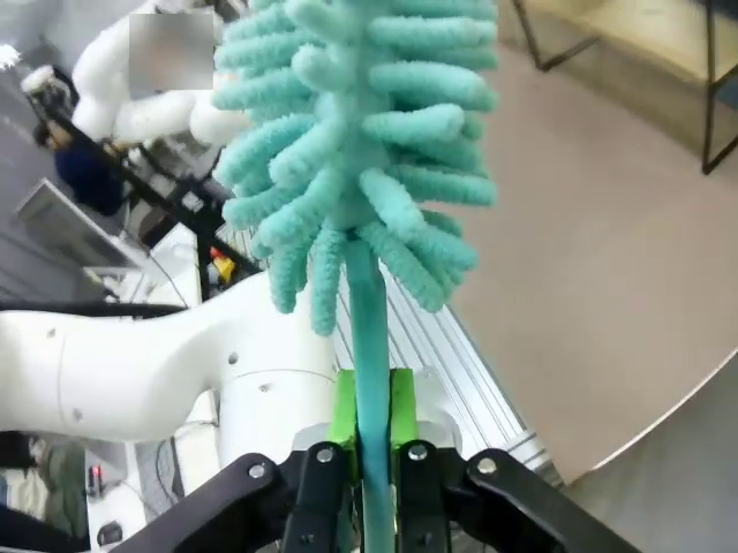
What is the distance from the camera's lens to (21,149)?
2465 millimetres

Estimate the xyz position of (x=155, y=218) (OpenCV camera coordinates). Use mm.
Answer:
(-1329, -416, 2337)

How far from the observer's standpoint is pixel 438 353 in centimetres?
69.9

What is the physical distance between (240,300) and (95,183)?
295.2 cm

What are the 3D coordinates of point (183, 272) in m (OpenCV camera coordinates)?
(-0.504, -0.035, 1.060)

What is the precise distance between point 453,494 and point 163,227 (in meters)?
2.60

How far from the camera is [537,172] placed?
1.990ft

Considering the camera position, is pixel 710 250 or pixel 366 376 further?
pixel 710 250

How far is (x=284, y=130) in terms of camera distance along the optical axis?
0.314ft

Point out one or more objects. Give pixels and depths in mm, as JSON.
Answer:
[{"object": "duster", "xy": [359, 138], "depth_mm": 92}]

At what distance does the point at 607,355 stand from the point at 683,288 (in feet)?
0.44

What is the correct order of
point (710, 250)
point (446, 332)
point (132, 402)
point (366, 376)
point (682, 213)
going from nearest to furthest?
point (366, 376)
point (132, 402)
point (710, 250)
point (682, 213)
point (446, 332)

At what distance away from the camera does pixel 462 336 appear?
683mm

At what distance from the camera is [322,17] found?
8.0cm

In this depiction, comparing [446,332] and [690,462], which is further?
[690,462]

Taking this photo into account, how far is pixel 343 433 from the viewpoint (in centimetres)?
11.6

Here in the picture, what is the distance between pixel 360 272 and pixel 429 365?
2.021 feet

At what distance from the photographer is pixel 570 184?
0.56 meters
